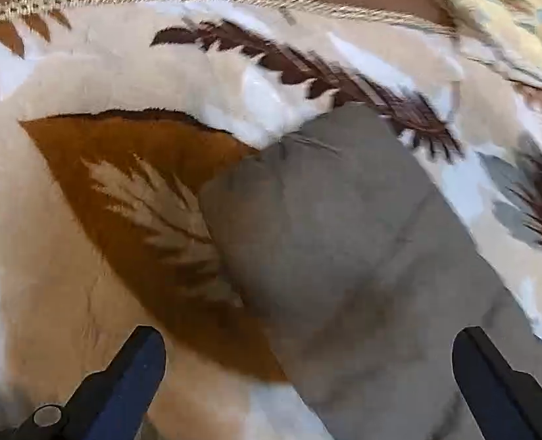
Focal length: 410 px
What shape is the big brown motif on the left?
It is shaped like a pointed leaf.
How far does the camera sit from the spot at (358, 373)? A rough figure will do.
approx. 0.15 meters
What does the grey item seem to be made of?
It seems to be made of fabric.
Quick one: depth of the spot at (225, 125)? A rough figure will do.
approx. 0.19 meters
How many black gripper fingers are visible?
Two fingers.
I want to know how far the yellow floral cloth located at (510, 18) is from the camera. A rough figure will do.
approx. 0.36 meters
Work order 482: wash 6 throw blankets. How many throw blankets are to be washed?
The work order calls for 6 throw blankets to be washed.
